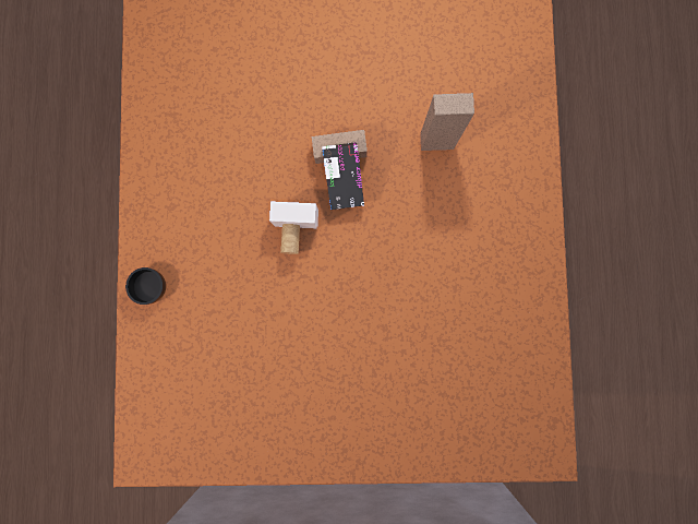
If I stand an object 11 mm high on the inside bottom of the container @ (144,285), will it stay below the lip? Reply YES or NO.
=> YES
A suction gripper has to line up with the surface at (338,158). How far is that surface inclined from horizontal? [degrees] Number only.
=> 26
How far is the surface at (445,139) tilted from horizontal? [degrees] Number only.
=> 90
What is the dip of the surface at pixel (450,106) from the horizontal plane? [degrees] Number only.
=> 0
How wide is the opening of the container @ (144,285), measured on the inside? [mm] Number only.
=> 47
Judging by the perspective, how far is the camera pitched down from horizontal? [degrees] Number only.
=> 85
